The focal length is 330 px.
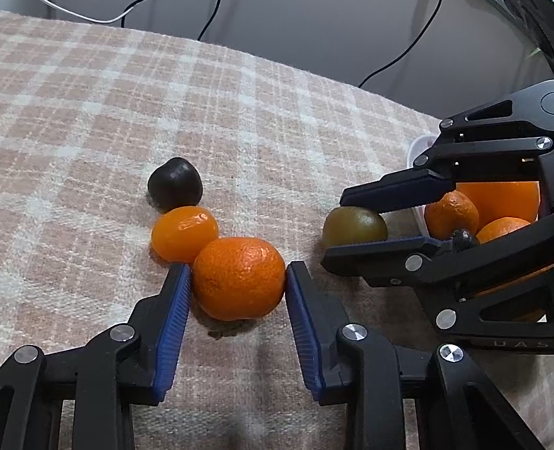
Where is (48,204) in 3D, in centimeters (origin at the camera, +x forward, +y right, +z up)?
(12.2, -10.2, 0.7)

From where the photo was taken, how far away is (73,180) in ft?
0.439

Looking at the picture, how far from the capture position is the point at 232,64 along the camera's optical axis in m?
0.236

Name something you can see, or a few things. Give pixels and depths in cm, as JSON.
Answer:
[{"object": "dark fruit", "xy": [175, 183], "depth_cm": 13.9}, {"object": "large orange", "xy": [238, 276], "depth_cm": 11.2}, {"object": "green fruit", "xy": [353, 225], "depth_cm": 15.2}, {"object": "checked cloth", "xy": [30, 151], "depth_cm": 13.0}]

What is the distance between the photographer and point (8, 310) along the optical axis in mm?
90

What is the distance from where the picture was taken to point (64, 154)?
13.9 centimetres

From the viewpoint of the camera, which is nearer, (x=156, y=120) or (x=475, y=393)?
(x=475, y=393)

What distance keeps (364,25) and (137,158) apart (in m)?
0.392

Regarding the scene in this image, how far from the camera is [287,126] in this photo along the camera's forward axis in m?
0.220

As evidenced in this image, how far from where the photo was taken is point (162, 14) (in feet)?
1.145

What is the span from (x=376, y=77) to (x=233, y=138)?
0.376 metres

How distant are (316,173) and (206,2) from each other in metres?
0.312

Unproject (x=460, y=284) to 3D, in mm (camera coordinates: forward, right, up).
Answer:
(102, 65, -23)

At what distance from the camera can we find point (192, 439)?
0.097m

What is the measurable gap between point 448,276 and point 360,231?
0.056 m

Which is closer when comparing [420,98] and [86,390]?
[86,390]

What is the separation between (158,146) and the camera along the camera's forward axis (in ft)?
0.546

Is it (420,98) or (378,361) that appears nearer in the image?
(378,361)
